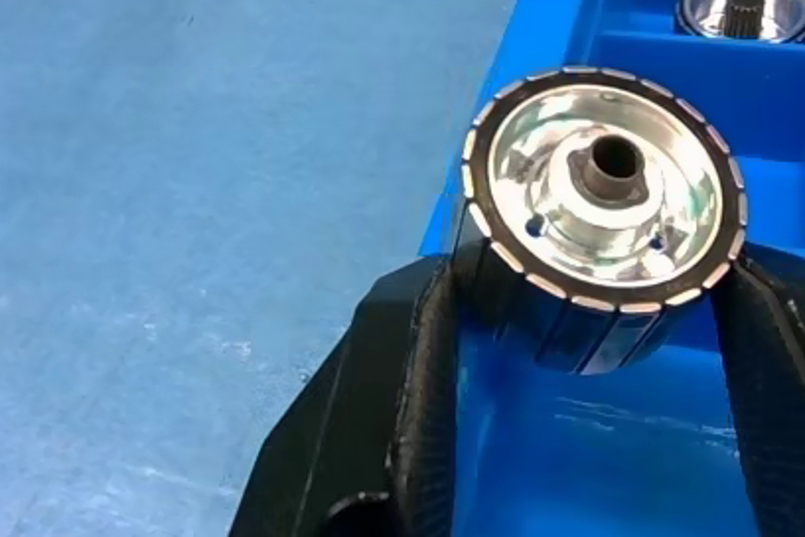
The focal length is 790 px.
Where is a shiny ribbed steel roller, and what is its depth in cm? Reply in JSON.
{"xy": [602, 196], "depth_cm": 9.7}
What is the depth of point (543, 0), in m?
0.16
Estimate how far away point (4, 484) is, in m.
0.17
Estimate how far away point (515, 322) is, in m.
0.10
